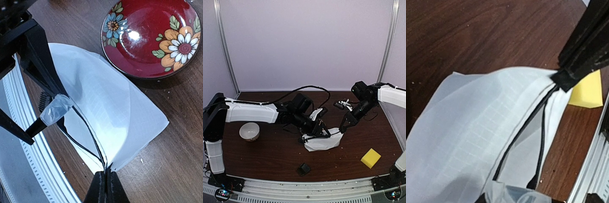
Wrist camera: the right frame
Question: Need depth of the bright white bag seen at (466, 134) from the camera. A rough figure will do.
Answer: 10 cm

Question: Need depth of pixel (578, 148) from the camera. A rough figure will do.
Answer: 30 cm

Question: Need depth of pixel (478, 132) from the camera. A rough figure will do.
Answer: 10 cm

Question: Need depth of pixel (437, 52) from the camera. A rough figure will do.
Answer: 19 cm

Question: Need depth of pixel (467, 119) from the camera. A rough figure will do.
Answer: 10 cm

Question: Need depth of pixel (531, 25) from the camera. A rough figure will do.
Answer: 28 cm

